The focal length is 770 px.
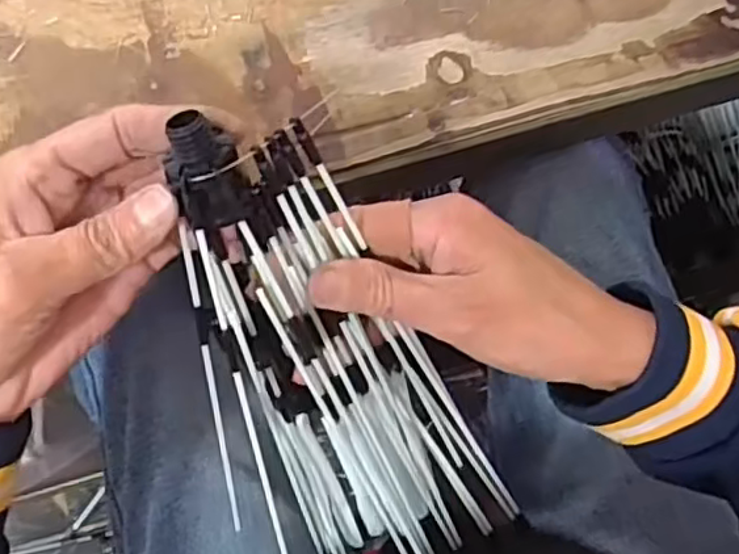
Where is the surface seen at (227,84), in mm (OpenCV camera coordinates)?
(-80, -110, 436)

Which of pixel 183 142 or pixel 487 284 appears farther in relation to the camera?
pixel 487 284

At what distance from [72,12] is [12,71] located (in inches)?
1.97

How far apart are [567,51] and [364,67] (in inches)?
4.55

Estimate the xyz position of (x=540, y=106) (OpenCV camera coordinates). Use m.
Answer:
(0.095, -0.095, 0.420)

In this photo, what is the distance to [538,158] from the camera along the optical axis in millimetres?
482

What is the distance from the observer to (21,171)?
10.29 inches

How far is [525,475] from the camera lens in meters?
0.51

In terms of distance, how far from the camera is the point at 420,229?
293mm

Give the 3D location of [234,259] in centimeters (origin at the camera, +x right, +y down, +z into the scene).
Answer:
(-4.8, -0.7, 27.9)

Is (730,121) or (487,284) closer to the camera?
(487,284)

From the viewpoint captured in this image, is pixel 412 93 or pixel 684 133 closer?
pixel 412 93

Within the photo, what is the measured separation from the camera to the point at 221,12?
1.490 feet

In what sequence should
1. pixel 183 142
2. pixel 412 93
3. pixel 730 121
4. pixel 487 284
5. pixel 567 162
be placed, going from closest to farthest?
pixel 183 142 < pixel 487 284 < pixel 412 93 < pixel 567 162 < pixel 730 121

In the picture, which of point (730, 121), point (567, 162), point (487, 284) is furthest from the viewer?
point (730, 121)

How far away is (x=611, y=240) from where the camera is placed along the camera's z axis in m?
0.46

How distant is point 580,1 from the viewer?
441 millimetres

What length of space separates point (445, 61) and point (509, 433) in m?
0.25

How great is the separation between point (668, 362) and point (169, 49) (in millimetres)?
324

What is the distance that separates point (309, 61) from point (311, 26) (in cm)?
2.4

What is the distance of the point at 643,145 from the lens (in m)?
0.97

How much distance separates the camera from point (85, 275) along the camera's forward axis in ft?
0.85

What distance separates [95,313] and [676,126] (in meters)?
0.84
